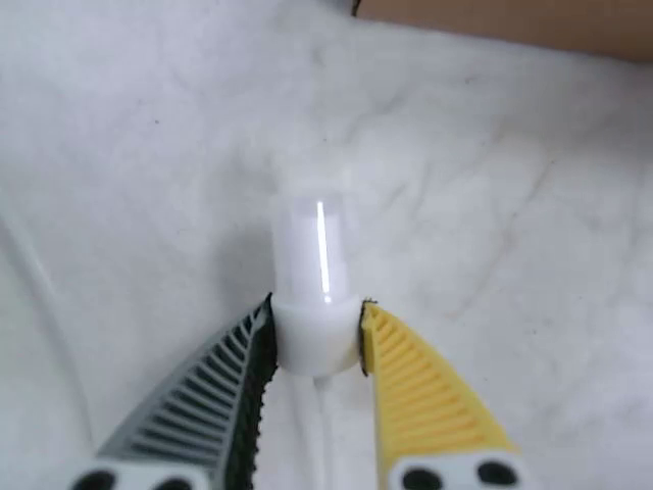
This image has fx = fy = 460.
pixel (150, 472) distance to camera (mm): 72
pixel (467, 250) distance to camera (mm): 141
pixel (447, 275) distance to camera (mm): 141
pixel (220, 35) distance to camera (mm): 131
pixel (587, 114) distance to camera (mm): 146
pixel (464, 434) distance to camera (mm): 83
